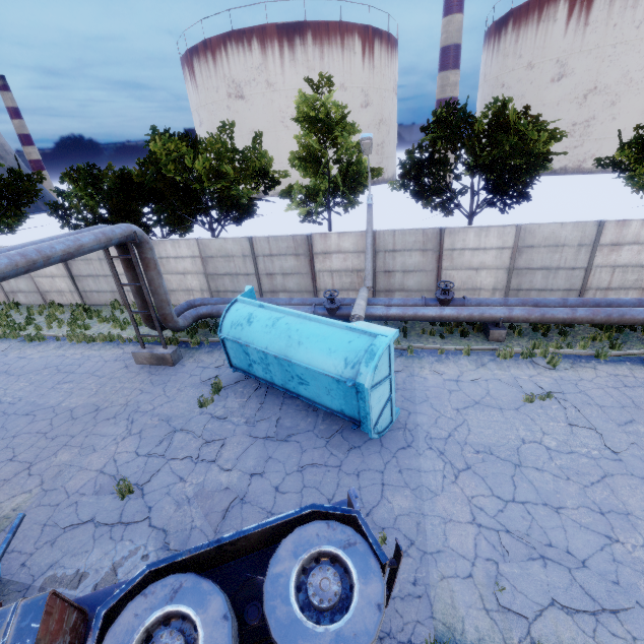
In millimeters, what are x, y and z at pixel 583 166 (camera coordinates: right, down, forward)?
(50969, -30383, 63187)

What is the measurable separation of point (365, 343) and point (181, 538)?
18.6 ft

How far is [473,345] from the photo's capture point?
40.1 ft

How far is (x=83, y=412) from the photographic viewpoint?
10.6 meters

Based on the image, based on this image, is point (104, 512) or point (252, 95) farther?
point (252, 95)

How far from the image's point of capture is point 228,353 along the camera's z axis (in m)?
10.9

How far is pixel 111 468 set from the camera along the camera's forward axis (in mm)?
8454

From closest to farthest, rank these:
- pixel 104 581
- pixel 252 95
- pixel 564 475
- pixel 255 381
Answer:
pixel 104 581 < pixel 564 475 < pixel 255 381 < pixel 252 95

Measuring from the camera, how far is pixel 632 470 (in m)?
7.17

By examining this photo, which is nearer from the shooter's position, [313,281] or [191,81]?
[313,281]

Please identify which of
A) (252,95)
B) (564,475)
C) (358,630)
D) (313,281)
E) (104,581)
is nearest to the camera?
(358,630)

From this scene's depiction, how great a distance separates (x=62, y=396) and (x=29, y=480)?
3.88 m

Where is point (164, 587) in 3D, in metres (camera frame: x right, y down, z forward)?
(-1.66, 2.79, 3.42)

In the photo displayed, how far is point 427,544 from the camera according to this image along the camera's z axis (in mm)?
6177

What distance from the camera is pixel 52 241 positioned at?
8.54 m

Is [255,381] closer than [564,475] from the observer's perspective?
No

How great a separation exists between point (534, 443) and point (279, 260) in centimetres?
1222

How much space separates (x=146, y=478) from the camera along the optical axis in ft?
26.2

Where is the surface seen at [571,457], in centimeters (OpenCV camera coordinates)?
(584, 318, 760)

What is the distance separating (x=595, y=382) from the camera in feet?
32.3

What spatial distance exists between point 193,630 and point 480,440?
731 centimetres

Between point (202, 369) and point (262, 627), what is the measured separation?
30.5 feet

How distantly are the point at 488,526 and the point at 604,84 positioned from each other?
8306cm
